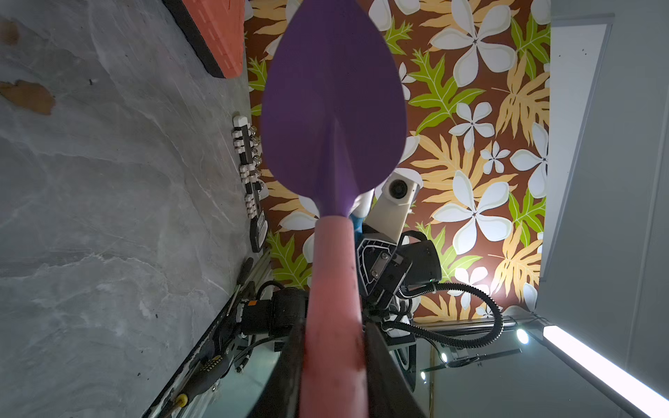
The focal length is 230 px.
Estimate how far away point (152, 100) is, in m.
0.274
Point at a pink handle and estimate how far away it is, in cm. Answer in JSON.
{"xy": [333, 386], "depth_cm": 6.8}
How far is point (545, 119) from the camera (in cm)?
76.2
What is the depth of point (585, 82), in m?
0.870
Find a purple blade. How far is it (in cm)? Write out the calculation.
Pixel: (333, 99)
Edge pixels: (263, 108), (405, 108)
Size in the image = 405 − 263 = 142 px
True size ≈ 6.8 cm
Distance = focal length × true size ÷ size in the image = 230 × 6.8 ÷ 142 = 11.0 cm
